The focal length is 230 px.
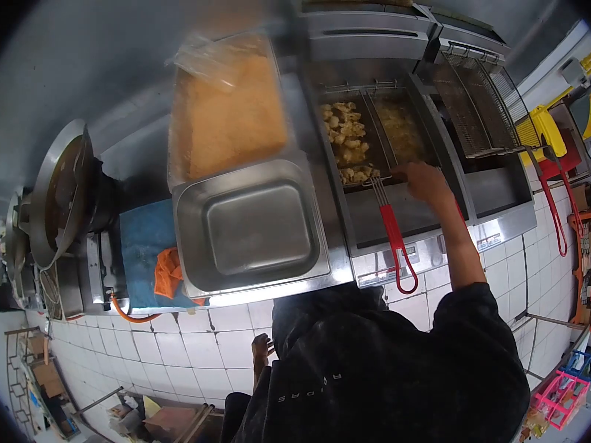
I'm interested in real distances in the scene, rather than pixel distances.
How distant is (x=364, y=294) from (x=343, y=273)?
91mm

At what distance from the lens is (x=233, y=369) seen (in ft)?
4.33

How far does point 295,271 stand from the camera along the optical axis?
0.56 meters

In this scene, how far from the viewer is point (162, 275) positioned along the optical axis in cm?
59.7

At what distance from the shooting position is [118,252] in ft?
2.09

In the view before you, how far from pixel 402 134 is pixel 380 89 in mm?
189

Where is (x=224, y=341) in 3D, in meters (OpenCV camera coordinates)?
(-0.496, 0.828, 1.354)

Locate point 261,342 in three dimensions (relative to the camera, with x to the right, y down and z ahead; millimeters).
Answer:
(-108, 375, 627)

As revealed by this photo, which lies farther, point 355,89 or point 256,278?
point 355,89

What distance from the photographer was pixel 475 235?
0.79 meters

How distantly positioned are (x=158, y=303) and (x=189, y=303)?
0.12 meters

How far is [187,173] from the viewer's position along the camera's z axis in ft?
1.88

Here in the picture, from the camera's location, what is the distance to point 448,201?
0.32 m

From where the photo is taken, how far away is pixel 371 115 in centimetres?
64.5

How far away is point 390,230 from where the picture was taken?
0.48m

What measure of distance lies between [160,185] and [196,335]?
1.20 metres

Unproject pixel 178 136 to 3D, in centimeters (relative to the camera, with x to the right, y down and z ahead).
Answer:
(-33.3, -24.1, 54.7)

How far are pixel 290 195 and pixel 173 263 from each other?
1.198ft

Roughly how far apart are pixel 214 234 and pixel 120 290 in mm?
486
